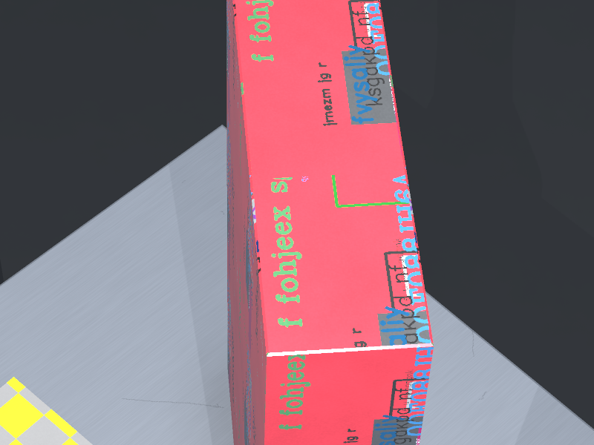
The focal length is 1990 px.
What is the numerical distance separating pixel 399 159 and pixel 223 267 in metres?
0.36

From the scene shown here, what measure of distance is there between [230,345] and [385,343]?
304 mm

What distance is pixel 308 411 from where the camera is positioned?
663 millimetres

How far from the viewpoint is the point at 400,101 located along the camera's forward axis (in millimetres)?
2213

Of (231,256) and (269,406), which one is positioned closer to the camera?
(269,406)

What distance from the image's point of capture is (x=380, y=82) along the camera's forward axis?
0.70 metres

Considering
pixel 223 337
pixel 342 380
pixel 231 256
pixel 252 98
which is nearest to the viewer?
pixel 342 380

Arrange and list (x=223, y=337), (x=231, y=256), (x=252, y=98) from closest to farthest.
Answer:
1. (x=252, y=98)
2. (x=231, y=256)
3. (x=223, y=337)

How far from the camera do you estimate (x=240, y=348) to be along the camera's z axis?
82.2 centimetres

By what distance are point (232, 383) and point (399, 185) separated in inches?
11.01

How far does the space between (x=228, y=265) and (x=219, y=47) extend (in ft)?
4.49

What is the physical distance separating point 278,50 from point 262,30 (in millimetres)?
12

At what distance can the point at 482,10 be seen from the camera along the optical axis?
2300 millimetres

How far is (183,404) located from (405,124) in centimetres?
124.4

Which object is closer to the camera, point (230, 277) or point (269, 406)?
point (269, 406)

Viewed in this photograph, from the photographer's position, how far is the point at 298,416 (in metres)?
0.67

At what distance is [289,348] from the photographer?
2.083 ft

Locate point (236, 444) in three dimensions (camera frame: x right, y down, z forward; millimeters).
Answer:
(-28, 104, 929)

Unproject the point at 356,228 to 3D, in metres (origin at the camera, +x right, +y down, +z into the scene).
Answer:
(0.020, 0.002, 0.664)

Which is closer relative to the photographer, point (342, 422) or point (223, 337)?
point (342, 422)

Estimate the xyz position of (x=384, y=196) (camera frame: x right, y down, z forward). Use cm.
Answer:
(3.0, -0.9, 67.3)

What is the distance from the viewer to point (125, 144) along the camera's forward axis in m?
2.17

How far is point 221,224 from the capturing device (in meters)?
1.04
